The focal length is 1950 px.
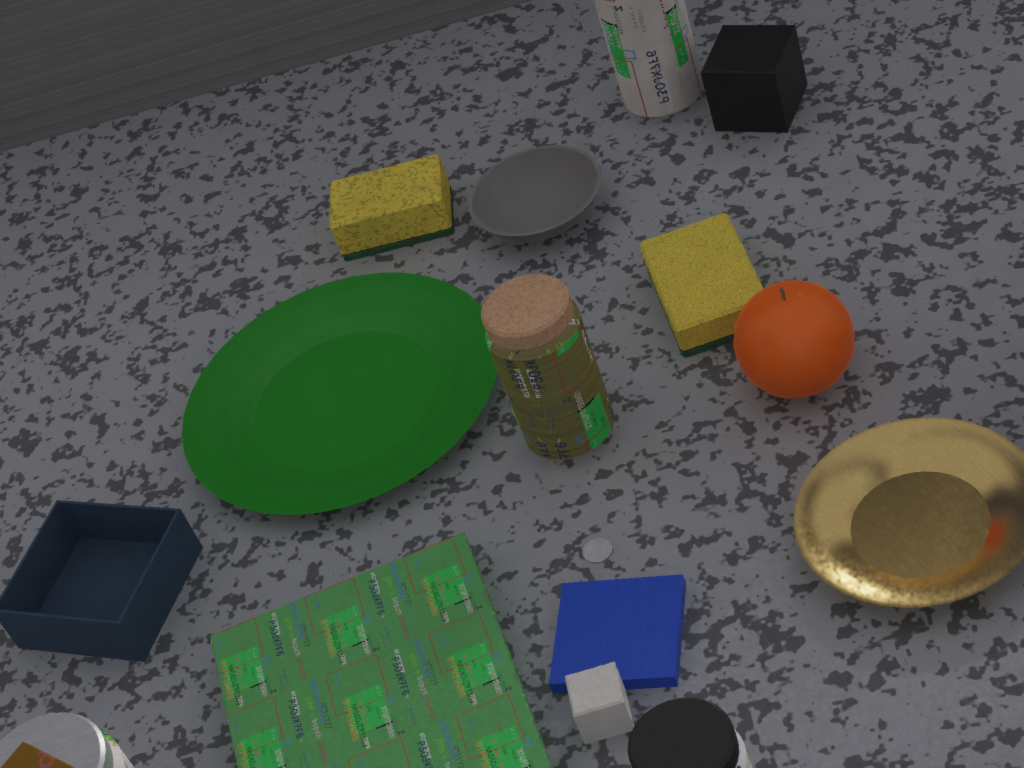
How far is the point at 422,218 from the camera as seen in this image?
148.7 cm

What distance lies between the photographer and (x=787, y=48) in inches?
57.50

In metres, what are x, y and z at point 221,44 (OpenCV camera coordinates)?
(-0.254, -0.297, 1.706)

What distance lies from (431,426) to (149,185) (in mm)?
453

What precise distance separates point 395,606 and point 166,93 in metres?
0.694

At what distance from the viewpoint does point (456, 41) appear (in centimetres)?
168.9

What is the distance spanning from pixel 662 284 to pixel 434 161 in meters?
0.250

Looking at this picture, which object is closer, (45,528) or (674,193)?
(45,528)

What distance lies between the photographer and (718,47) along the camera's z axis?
1.478m

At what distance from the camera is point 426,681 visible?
3.834ft

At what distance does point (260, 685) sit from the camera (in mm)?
1202

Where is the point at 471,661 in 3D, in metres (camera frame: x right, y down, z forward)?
(-0.024, 0.166, 1.170)

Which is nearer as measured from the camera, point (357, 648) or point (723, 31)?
point (357, 648)

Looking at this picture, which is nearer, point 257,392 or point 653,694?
point 653,694

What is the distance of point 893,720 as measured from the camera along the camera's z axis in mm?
1088

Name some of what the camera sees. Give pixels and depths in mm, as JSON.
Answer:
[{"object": "cube", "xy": [754, 78], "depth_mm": 1449}, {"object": "coin", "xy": [597, 550], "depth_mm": 1233}]

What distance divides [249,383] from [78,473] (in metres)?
0.140

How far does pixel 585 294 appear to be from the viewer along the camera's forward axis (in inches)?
55.54
